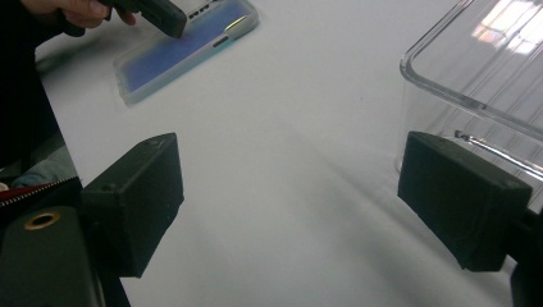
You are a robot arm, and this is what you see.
measured distance point 525,44 to point 218,131 (cm) ... 19.9
pixel of the iridescent case ... 186,49
